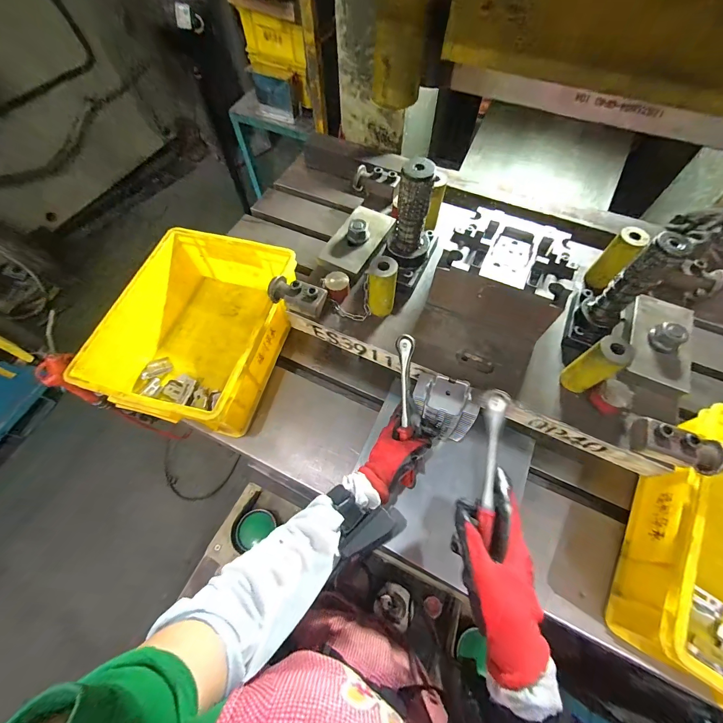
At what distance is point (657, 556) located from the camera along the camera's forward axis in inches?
17.43

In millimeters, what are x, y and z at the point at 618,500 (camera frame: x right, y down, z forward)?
(418, 225, 540)

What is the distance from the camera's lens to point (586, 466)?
22.25 inches

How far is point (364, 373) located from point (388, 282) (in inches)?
9.36

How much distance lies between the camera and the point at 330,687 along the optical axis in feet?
0.802

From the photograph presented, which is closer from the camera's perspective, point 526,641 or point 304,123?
point 526,641

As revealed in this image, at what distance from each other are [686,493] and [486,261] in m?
0.410

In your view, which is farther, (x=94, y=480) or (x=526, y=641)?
(x=94, y=480)

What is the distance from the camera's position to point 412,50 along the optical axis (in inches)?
9.69

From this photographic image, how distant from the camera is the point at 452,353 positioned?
0.516 metres

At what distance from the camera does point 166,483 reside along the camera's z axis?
5.119ft

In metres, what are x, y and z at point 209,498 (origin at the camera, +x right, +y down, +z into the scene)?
(-0.714, 0.640, 1.556)

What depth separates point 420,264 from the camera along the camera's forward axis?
1.837ft

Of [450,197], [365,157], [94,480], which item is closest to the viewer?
[450,197]

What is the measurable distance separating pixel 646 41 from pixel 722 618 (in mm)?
701

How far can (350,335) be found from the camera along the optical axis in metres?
0.538

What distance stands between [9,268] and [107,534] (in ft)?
4.763

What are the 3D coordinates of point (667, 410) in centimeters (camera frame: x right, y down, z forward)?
(44.4, 7.1, 48.1)

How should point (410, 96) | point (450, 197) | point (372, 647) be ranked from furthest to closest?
1. point (450, 197)
2. point (372, 647)
3. point (410, 96)

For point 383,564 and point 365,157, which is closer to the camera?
point 383,564

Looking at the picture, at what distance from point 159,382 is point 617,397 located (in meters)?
0.751

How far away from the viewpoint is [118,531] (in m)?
1.517

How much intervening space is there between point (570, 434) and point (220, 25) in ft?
7.000
